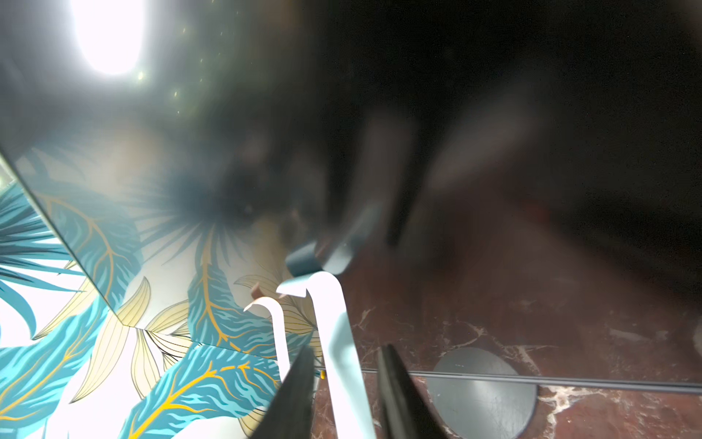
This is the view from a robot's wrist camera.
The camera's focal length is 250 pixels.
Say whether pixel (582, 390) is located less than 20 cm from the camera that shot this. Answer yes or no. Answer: no
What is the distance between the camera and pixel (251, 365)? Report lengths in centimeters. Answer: 75.7 cm
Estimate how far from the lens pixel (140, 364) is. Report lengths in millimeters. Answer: 620 mm
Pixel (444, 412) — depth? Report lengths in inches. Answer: 17.2 in
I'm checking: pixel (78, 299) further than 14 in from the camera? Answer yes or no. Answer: yes
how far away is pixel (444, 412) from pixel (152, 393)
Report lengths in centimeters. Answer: 69.0 cm
